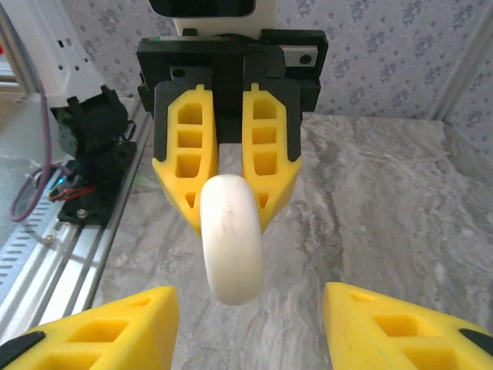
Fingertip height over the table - 0.255 meters.
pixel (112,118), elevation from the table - 0.123 meters.
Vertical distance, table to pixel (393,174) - 0.000 meters.
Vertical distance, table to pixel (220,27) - 0.300 meters.
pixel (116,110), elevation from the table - 0.129 meters.
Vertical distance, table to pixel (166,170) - 0.261 meters.
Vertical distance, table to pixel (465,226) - 0.000 meters.
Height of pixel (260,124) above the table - 0.275 meters.
